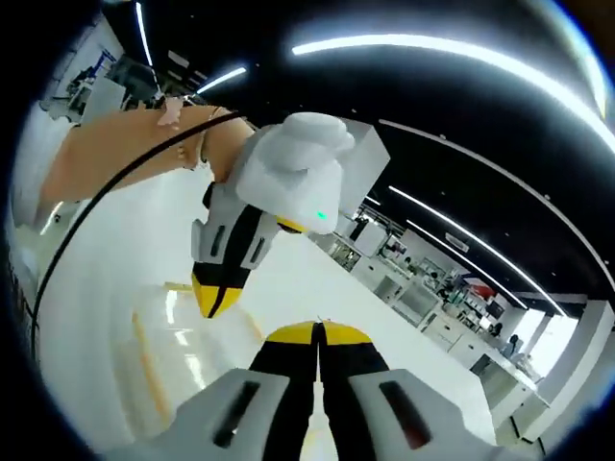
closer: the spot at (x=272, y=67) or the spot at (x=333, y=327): The spot at (x=333, y=327).
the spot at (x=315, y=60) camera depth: 7 feet.
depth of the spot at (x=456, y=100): 5 feet.
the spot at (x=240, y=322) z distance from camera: 1 foot.
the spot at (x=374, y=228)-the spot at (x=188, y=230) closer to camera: The spot at (x=188, y=230).
